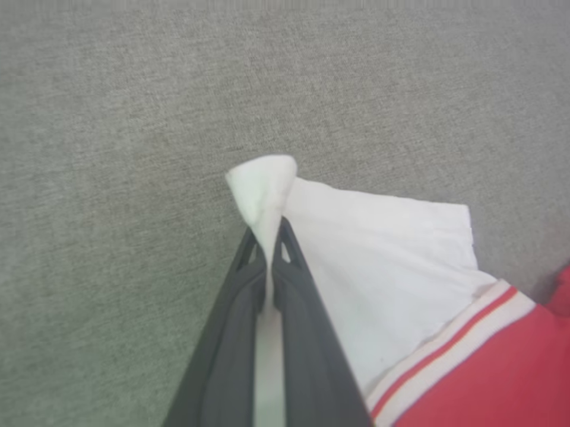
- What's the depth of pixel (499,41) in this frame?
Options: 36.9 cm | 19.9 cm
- 19.9 cm
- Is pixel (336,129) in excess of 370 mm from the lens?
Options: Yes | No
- No
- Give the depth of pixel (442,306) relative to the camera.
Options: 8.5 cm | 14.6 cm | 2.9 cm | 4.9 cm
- 14.6 cm
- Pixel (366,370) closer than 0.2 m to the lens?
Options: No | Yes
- Yes
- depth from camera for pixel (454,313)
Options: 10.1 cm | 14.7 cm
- 14.7 cm
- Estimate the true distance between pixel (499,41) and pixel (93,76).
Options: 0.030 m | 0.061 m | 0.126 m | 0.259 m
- 0.259 m
